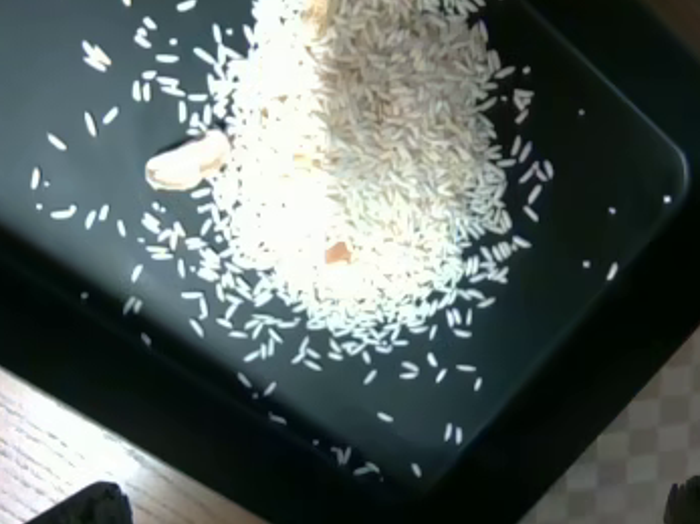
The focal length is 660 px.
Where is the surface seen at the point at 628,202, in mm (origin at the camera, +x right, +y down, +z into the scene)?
(97, -21, 222)

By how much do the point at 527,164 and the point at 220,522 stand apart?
175 mm

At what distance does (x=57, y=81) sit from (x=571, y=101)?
16.1cm

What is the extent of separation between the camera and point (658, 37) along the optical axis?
18.1 centimetres

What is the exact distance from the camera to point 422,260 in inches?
8.78

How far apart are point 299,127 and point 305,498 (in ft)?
0.41

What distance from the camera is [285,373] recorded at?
233 millimetres

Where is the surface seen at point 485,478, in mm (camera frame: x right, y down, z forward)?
(50, 80, 236)

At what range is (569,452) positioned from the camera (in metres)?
0.21

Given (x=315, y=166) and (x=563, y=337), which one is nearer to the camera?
(x=315, y=166)

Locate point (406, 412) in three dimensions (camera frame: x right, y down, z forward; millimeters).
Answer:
(21, 55, 240)

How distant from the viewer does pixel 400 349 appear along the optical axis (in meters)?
0.23

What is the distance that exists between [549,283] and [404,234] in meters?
0.06

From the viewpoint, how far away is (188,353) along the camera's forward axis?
0.23m

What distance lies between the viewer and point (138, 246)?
0.22 metres

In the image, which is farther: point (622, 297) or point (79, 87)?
point (622, 297)

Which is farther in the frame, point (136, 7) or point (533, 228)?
point (533, 228)

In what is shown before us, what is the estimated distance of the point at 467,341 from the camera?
0.23 metres

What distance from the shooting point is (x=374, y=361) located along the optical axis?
23.4 cm

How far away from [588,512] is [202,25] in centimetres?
22.8

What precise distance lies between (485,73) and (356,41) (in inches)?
1.66
